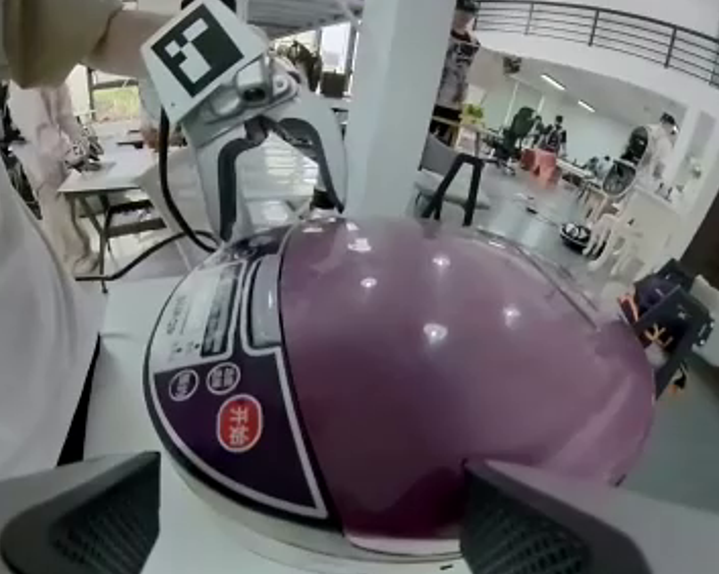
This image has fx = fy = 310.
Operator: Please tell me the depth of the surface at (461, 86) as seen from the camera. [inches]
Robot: 83.8 inches
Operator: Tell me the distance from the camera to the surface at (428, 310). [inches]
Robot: 5.0 inches
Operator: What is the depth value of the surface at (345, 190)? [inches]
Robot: 10.5 inches
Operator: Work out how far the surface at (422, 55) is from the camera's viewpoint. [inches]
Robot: 37.8 inches
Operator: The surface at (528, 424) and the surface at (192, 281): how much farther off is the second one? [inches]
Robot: 2.7 inches
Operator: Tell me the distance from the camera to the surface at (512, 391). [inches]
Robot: 4.8 inches
